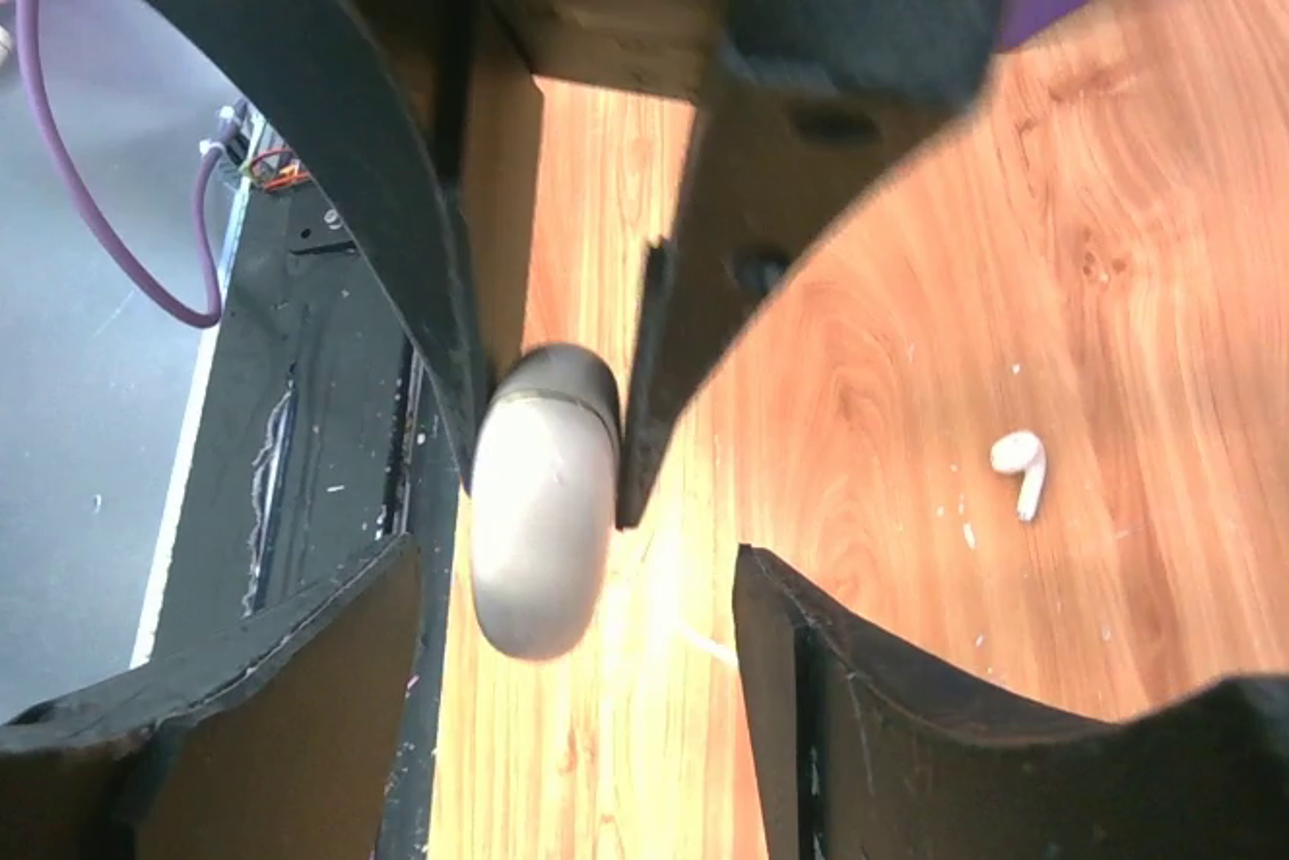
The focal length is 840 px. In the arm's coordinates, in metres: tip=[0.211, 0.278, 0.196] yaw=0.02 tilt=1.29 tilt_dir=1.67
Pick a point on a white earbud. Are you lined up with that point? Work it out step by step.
White earbud: pixel (1018, 451)
Where the gripper would land if lowered straight down: (727, 693)
Gap right in the image ≈ 0.114 m
Gap up in the image ≈ 0.080 m
Image right, in the arm's axes = (cos(yaw), sin(yaw)) = (cos(0.02), sin(0.02)) = (1.000, 0.020)
Image up, in the arm's axes = (-sin(yaw), cos(yaw)) = (-0.020, 1.000)
Move = gap right × image right + gap up × image up = 0.114 × (1.000, 0.020) + 0.080 × (-0.020, 1.000) = (0.112, 0.082) m
Goal = tip + move = (0.211, 0.278) + (0.112, 0.082) = (0.323, 0.360) m
Length of the move = √(0.112² + 0.082²) = 0.139 m
Lined up (within 0.02 m)? 0.139 ≥ 0.02, so no
